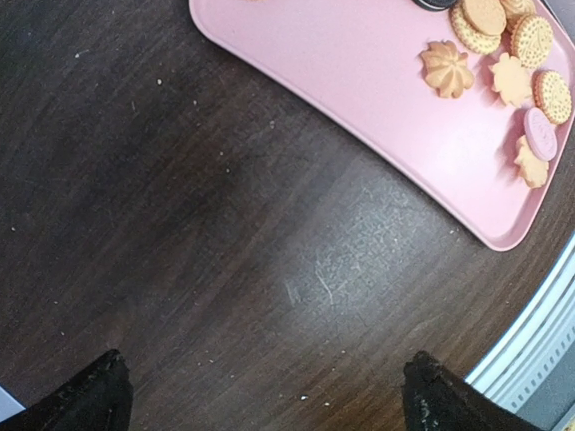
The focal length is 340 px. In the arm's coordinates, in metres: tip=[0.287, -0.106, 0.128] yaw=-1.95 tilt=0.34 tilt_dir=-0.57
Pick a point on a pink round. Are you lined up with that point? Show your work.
Pink round: pixel (540, 133)
Where the gripper would land: (255, 266)
Offset right in the picture ≈ 0.227 m
Offset up in the picture ≈ 0.097 m
Picture right, in the arm's axes = (cos(yaw), sin(yaw)) = (cos(-1.95), sin(-1.95)) = (-0.370, -0.929)
Picture up, in the arm's axes = (-sin(yaw), cos(yaw)) = (0.929, -0.370)
Move = offset right × picture right + offset up × picture up = 0.227 × (-0.370, -0.929) + 0.097 × (0.929, -0.370) = (0.006, -0.247) m
Target = tip + move = (0.287, -0.106) + (0.006, -0.247) = (0.293, -0.353) m
Length of the move = √(0.006² + (-0.247)²) = 0.247 m
Lined up (within 0.02 m)? 0.247 ≥ 0.02, so no
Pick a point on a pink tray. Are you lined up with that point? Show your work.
Pink tray: pixel (342, 38)
Where the gripper would land: (255, 266)
Offset right in the picture ≈ 0.057 m
Offset up in the picture ≈ 0.149 m
Picture right, in the arm's axes = (cos(yaw), sin(yaw)) = (cos(-1.95), sin(-1.95)) = (-0.370, -0.929)
Picture up, in the arm's axes = (-sin(yaw), cos(yaw)) = (0.929, -0.370)
Move = offset right × picture right + offset up × picture up = 0.057 × (-0.370, -0.929) + 0.149 × (0.929, -0.370) = (0.117, -0.108) m
Target = tip + move = (0.287, -0.106) + (0.117, -0.108) = (0.404, -0.214) m
Length of the move = √(0.117² + (-0.108)²) = 0.159 m
Lined up (within 0.02 m)? 0.159 ≥ 0.02, so no
